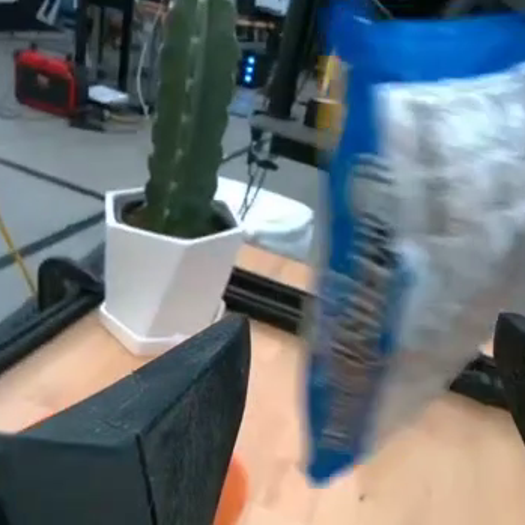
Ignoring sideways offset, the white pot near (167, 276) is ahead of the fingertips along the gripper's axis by 12.8 in.
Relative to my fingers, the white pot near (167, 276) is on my left.
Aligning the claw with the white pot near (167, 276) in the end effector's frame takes 6.5 in left and 4.5 in down.
